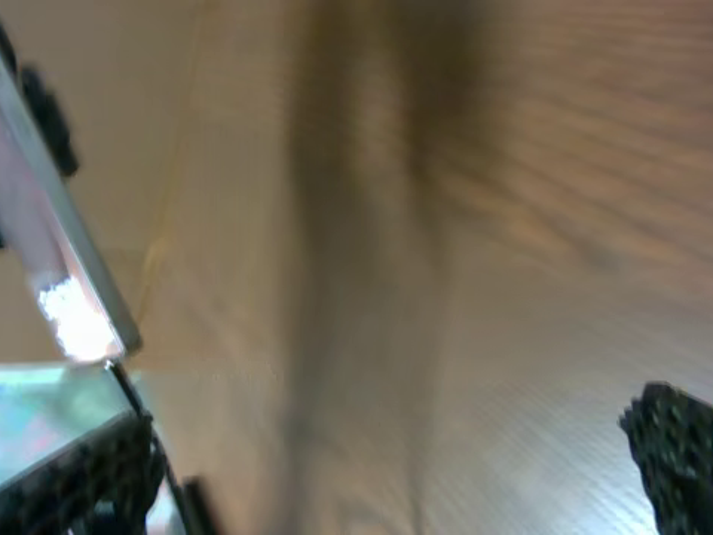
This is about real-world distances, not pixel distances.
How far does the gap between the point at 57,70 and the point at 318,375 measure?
573 millimetres

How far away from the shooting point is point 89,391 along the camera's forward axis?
2.803 ft

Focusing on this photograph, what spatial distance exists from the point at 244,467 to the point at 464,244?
32.7 cm

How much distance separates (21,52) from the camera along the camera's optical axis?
24.49 inches

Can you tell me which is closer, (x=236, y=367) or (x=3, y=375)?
(x=236, y=367)

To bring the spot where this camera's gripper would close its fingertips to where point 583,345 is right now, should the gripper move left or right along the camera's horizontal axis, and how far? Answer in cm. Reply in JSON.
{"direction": "right", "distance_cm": 9.3}

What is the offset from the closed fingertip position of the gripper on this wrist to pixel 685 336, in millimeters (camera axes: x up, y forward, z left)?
(9, 76, -117)

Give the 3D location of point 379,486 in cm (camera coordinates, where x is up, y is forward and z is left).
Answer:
(-13.7, 30.0, -1.5)

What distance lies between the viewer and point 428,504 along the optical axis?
0.265m

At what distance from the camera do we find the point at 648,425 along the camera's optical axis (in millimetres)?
82

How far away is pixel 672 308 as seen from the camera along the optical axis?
0.175m

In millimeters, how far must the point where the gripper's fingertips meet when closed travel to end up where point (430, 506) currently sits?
198

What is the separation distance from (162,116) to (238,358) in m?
0.430

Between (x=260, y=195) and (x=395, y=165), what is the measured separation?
0.206m

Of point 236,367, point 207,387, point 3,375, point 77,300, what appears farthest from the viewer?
point 3,375

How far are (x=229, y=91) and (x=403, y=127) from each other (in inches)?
13.83

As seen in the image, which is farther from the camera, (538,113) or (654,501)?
(538,113)

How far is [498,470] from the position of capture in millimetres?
230

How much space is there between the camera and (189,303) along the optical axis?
2.082 feet

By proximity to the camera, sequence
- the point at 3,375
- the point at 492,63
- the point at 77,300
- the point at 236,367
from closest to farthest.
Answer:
the point at 77,300 → the point at 492,63 → the point at 236,367 → the point at 3,375

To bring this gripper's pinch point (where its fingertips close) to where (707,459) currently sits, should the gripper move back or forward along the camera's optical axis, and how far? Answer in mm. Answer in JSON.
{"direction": "back", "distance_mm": 27}

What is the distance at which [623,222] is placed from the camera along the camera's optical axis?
193 millimetres

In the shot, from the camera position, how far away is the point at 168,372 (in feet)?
2.232

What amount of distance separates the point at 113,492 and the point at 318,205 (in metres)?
0.317

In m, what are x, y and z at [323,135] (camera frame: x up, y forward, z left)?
(0.107, 0.394, 0.027)

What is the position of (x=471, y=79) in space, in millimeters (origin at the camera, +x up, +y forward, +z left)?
(106, 268, -65)

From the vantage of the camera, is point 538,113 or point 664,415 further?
point 538,113
